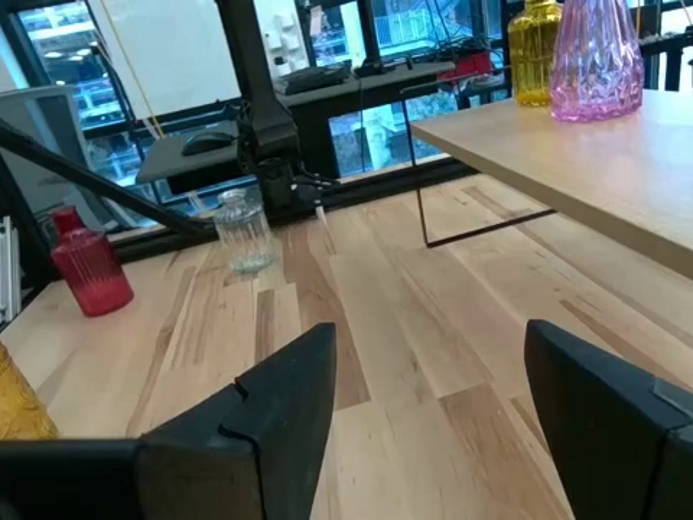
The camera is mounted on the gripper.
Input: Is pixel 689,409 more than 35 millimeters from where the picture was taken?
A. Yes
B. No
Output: A
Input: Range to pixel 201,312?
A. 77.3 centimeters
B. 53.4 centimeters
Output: B
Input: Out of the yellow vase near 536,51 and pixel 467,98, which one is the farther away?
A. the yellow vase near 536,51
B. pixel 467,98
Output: B
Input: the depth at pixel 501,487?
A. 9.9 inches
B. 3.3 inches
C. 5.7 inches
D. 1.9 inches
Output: A
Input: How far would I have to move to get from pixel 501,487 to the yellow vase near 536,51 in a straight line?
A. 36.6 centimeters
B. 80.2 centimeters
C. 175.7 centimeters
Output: A
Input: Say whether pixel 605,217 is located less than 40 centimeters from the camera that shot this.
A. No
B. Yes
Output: B
